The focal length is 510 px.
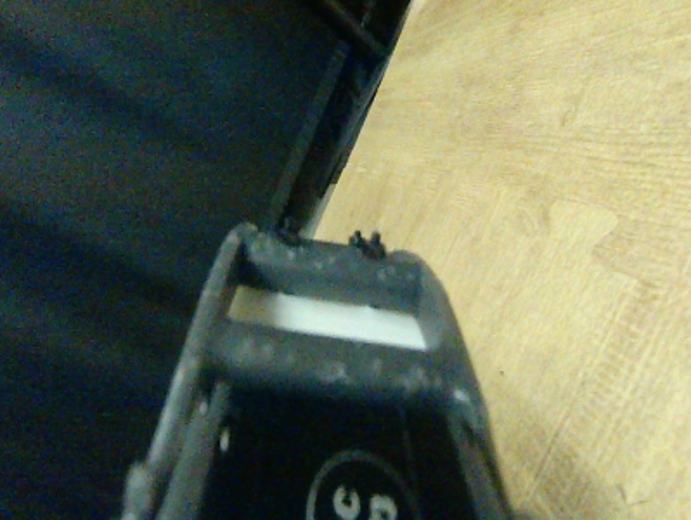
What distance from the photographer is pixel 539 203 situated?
0.833ft

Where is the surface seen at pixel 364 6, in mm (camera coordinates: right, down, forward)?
(22, -311, 595)

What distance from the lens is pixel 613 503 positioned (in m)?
0.17

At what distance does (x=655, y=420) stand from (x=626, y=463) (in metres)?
0.02

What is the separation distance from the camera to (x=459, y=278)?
0.955ft

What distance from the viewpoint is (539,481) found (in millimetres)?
199

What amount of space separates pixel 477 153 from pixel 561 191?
0.09 m

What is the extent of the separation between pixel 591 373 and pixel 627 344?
0.055 ft

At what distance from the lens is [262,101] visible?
1.954 feet

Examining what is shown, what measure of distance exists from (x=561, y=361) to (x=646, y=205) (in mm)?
67

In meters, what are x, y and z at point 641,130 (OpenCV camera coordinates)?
(0.122, -0.053, 0.214)

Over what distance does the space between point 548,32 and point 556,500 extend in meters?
0.25

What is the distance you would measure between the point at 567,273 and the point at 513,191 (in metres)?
0.07

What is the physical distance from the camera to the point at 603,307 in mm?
201

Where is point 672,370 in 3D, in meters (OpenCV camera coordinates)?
(0.100, 0.033, 0.169)

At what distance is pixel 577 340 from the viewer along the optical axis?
0.20m

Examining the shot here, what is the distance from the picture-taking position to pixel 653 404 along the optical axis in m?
0.17

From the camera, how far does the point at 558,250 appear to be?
0.23 m
